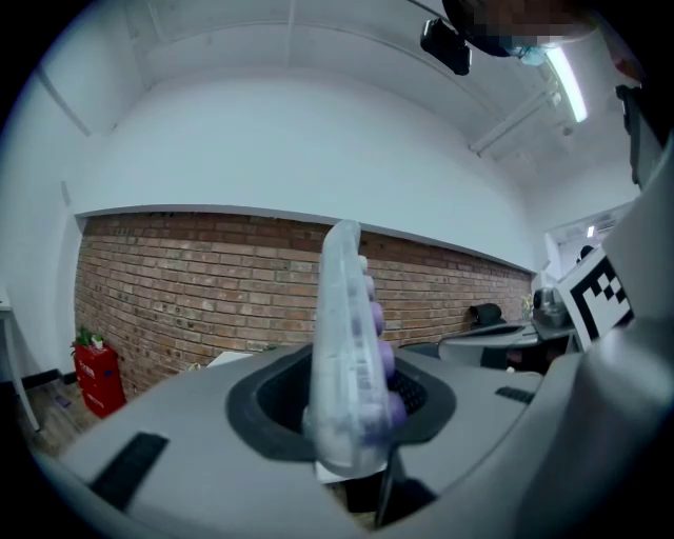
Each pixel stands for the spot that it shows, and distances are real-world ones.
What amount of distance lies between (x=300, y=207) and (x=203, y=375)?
0.698 m

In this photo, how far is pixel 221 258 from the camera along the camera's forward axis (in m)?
0.682

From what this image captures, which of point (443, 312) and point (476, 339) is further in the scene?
point (443, 312)

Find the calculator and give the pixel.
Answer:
[347,346]

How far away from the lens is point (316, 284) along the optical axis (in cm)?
77.9

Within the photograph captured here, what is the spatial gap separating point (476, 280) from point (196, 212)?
2048 millimetres

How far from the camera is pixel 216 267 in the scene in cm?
66.9

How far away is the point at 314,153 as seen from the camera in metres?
0.711

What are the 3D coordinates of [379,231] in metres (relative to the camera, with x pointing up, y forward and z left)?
(0.199, 0.811, -0.225)

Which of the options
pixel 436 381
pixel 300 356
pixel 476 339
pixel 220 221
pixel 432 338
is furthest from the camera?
pixel 432 338

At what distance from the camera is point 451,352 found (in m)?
0.132

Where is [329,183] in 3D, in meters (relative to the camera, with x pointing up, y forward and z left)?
(0.410, 0.710, 0.038)

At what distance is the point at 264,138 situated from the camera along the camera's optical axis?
657mm

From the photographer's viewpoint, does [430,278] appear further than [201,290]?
Yes

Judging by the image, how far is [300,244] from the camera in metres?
0.789

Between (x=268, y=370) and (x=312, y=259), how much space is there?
737 mm

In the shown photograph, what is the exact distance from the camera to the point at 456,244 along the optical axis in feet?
2.914

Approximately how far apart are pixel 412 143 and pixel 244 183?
3.721 feet
